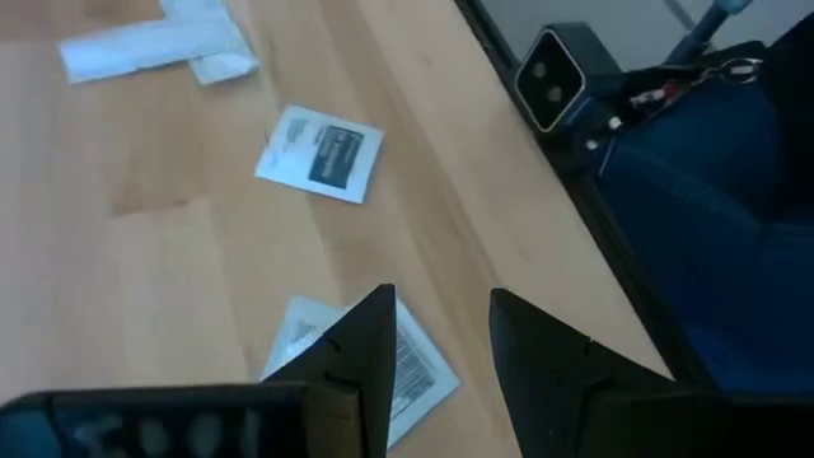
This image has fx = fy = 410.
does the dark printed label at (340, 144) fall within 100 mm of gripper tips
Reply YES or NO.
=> NO
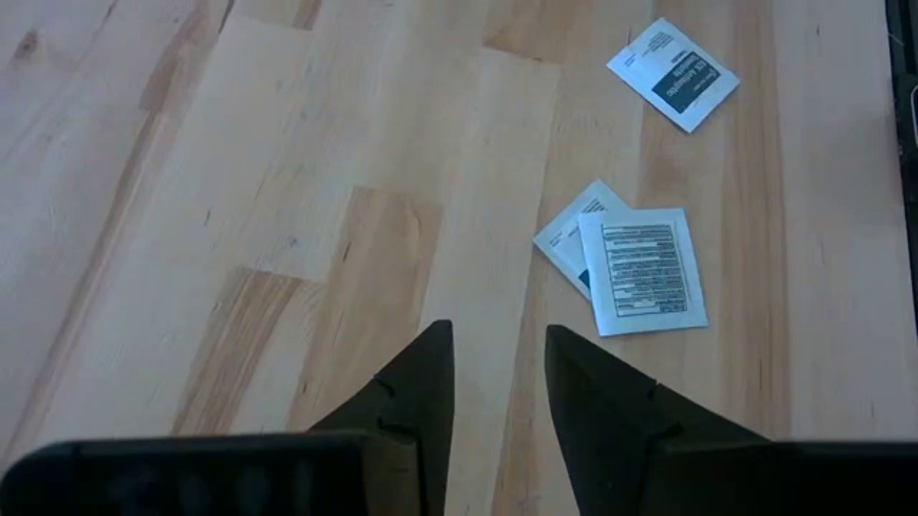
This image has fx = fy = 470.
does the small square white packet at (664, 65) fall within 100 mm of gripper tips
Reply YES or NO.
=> NO
